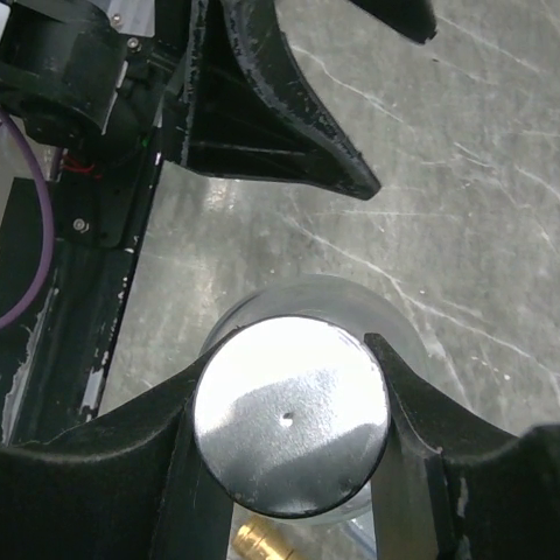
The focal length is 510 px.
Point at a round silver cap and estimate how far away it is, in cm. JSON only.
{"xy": [289, 407], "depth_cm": 9.2}
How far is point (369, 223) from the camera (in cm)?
43.3
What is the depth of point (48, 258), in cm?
38.4
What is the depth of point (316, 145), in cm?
18.6
